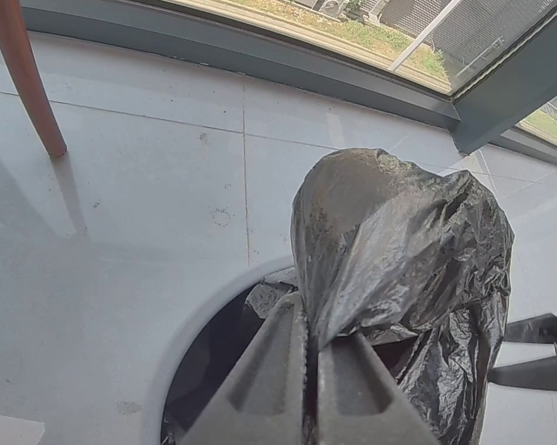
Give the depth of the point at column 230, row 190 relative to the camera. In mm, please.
Roughly 467 millimeters from the viewpoint.
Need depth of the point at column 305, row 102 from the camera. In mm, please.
590 millimeters from the camera.
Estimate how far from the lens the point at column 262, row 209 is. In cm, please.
About 47.9 centimeters from the camera.
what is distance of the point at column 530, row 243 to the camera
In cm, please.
Approximately 81.5 centimeters.
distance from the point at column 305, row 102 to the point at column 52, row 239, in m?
0.502 meters or so.
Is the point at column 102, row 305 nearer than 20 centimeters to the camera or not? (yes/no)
No
